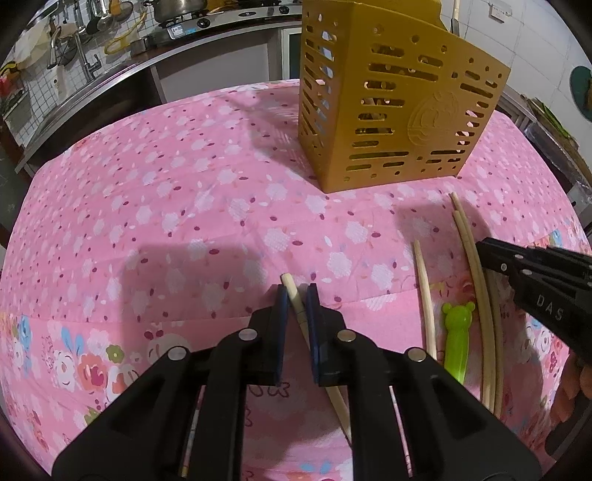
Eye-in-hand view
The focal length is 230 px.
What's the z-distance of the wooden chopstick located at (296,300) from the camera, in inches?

~4.9 inches

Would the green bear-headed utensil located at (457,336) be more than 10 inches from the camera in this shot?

nope

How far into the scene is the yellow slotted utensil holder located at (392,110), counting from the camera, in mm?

~112 millimetres

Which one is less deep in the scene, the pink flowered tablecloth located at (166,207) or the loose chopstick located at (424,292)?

the loose chopstick

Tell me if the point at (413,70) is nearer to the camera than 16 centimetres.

yep

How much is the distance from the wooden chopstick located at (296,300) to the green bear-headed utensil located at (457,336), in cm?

~10.3 centimetres

